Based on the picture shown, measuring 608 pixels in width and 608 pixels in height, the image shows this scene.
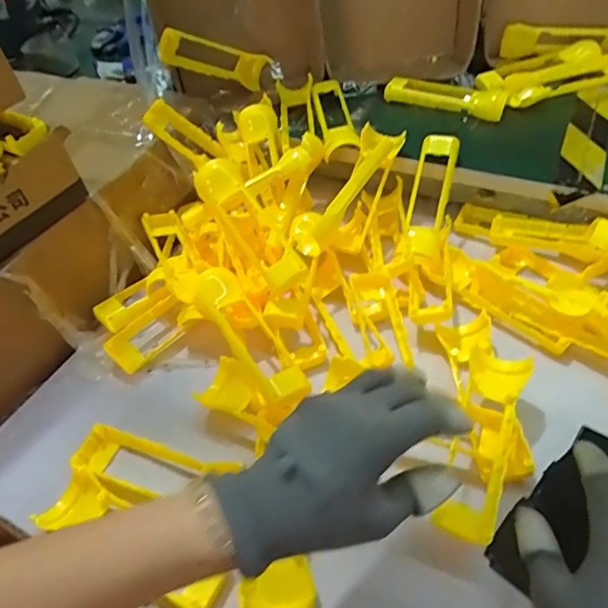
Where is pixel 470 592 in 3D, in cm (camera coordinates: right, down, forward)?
(11.8, 20.4, 35.2)

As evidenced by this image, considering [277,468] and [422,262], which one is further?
[422,262]

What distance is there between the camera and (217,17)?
82.9 cm

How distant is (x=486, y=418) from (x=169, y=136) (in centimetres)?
47.5

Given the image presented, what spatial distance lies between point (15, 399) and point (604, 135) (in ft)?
2.398

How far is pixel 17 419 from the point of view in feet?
1.624

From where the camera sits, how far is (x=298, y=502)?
0.255 meters

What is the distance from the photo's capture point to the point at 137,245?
1.971 ft

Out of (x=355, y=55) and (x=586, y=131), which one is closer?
(x=586, y=131)

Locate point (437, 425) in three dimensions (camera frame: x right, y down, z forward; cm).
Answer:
(7.6, 6.9, 28.3)

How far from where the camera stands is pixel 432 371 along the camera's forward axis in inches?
19.13

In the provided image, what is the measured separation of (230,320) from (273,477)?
0.249 metres

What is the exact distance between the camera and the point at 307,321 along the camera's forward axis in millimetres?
510

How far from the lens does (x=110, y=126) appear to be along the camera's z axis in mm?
676

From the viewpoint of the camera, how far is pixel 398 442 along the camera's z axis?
0.884 ft

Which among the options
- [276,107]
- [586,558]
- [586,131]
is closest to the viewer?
[586,558]

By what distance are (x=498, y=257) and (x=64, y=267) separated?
480 millimetres

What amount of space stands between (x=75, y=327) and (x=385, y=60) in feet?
1.995

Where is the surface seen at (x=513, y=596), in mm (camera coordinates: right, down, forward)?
(145, 202, 345)

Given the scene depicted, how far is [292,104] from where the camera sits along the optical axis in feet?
2.325

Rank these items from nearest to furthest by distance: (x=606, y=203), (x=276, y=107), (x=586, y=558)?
(x=586, y=558)
(x=606, y=203)
(x=276, y=107)

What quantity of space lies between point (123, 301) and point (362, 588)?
392 mm
